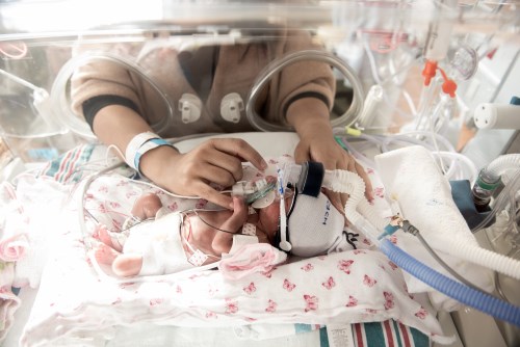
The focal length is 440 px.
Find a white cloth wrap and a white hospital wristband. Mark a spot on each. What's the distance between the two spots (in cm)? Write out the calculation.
White cloth wrap: pixel (158, 245), depth ≈ 50.1 cm
White hospital wristband: pixel (141, 148), depth ≈ 52.8 cm
Gap across the image ≈ 11.7 cm
Depth gap = 52.8 - 50.1 = 2.7 cm
Distance = sqrt(gap across the image^2 + depth gap^2) = sqrt(11.7^2 + 2.7^2) = 12.0 cm
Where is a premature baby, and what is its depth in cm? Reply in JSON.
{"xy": [219, 233], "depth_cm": 48.9}
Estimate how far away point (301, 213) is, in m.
0.498
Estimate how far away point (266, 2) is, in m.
0.451
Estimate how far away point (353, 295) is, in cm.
44.6
